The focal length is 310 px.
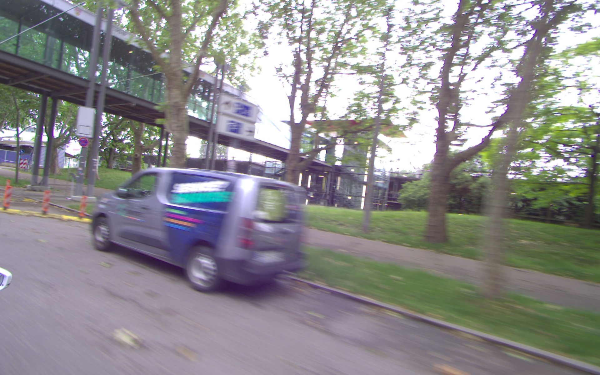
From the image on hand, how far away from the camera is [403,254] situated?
10.1 meters

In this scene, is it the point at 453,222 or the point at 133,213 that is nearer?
the point at 133,213

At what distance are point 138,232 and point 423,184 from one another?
88.5ft

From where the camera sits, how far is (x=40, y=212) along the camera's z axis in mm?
9893

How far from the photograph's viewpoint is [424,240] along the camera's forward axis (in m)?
12.3

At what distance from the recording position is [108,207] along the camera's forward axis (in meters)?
6.04

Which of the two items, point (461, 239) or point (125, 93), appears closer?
point (461, 239)

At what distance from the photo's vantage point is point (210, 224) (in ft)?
14.9

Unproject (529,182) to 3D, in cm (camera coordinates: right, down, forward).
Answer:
(1305, -71, 1760)

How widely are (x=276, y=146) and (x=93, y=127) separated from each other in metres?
13.6

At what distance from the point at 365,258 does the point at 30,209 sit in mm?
10896

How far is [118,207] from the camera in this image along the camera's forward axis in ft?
19.2

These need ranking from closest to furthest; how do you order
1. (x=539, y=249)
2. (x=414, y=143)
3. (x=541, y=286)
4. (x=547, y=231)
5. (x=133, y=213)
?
(x=133, y=213), (x=541, y=286), (x=539, y=249), (x=547, y=231), (x=414, y=143)

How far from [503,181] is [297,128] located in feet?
38.8

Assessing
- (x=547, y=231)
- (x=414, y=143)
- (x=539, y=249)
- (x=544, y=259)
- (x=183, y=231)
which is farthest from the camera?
(x=414, y=143)

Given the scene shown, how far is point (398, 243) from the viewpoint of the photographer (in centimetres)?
1195

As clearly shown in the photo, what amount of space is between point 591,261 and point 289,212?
1270 centimetres

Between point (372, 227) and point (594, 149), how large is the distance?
1279 centimetres

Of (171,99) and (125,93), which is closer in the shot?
(171,99)

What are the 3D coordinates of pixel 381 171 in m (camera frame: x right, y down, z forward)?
(8.85, -2.60, 33.94)

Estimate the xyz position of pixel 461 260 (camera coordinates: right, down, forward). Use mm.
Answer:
(5247, 2040, 10106)

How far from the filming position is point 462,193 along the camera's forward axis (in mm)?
28896

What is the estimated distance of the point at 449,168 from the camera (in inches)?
472
